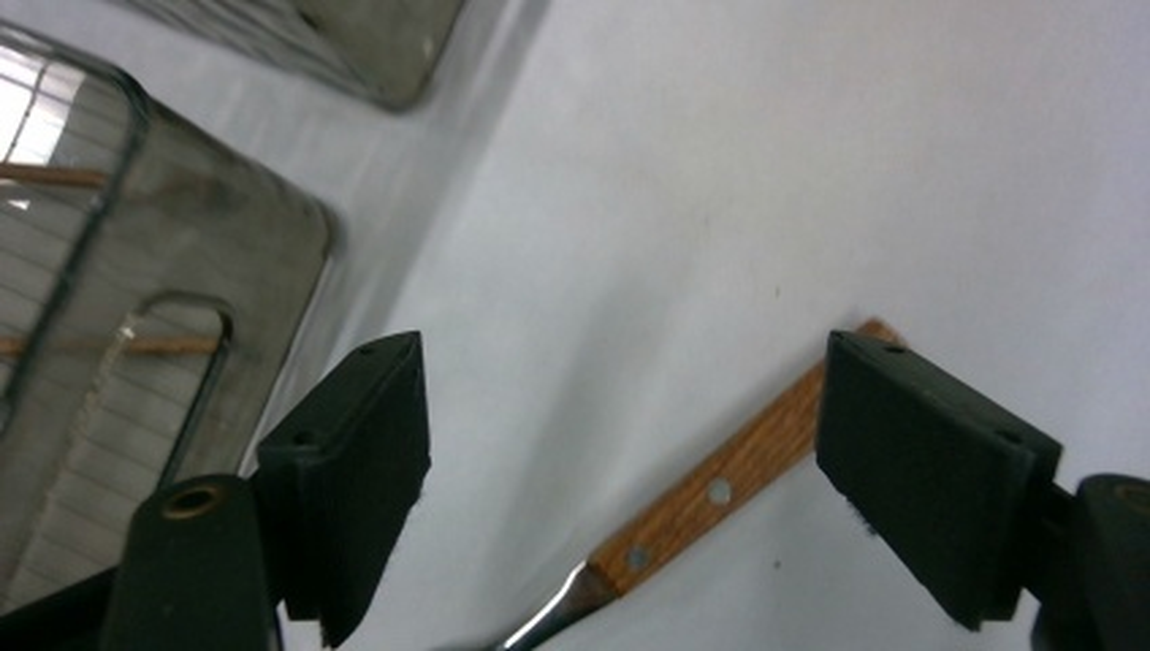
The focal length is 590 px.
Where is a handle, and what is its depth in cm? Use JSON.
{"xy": [771, 440], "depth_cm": 14.8}
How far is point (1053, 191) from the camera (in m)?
0.157
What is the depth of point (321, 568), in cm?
6.7
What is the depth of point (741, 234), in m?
0.164
